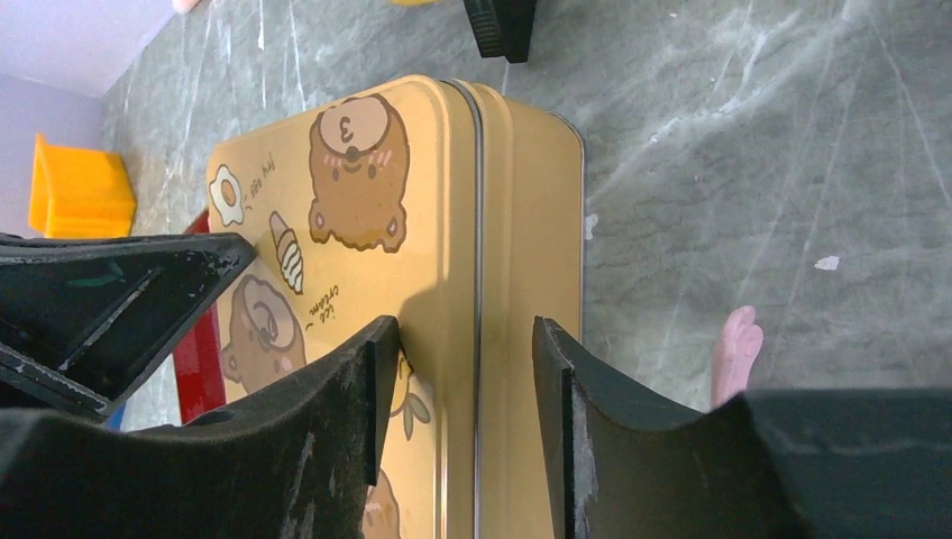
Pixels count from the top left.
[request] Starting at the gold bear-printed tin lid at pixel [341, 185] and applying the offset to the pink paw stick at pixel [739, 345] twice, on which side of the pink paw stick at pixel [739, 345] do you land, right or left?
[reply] Right.
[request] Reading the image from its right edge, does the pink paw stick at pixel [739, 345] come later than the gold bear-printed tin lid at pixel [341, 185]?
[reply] No.
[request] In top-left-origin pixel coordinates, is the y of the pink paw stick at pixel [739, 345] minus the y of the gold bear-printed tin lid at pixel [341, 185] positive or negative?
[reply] Positive.
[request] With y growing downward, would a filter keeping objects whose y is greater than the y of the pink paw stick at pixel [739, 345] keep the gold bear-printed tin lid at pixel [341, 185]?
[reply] No.
